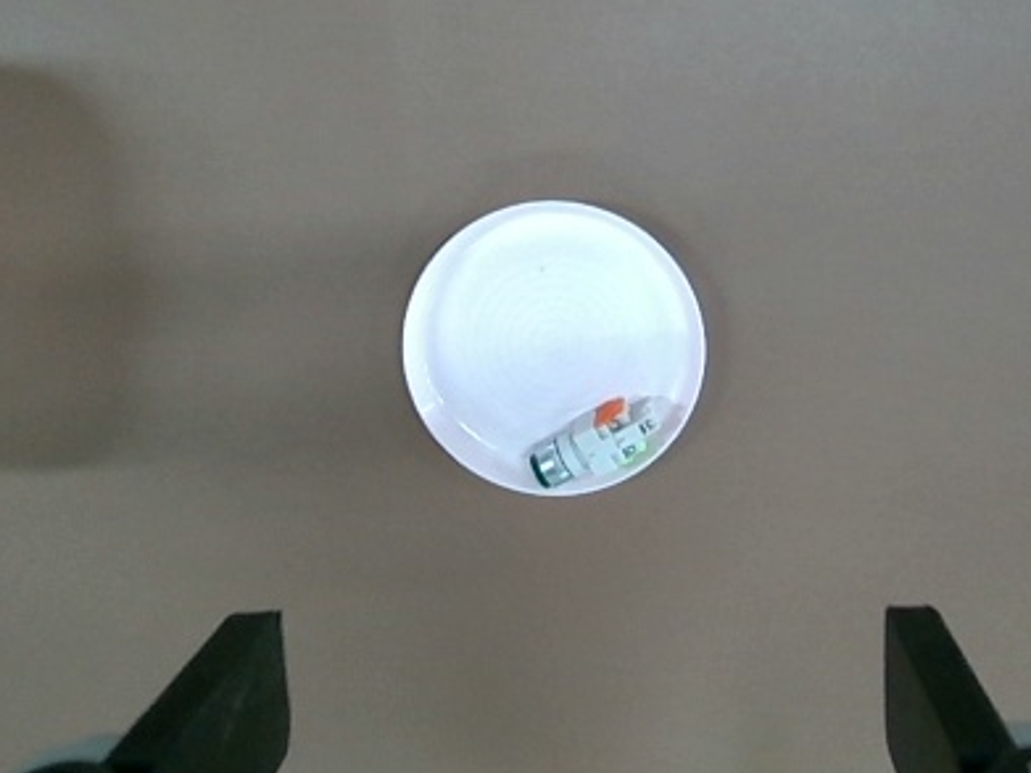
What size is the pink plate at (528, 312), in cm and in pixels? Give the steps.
Real size ≈ 18.5 cm
Edge pixels: (402, 348), (705, 348)
Size in pixels = 705 − 402 = 303 px
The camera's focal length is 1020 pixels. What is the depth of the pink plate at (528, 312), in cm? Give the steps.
Depth = focal length × real size ÷ size in pixels = 1020 × 18.5 ÷ 303 = 62.3 cm
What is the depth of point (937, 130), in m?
0.62
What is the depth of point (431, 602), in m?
0.67
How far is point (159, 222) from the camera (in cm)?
62.6
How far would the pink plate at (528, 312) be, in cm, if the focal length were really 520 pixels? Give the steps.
Depth = focal length × real size ÷ size in pixels = 520 × 18.5 ÷ 303 = 31.7 cm
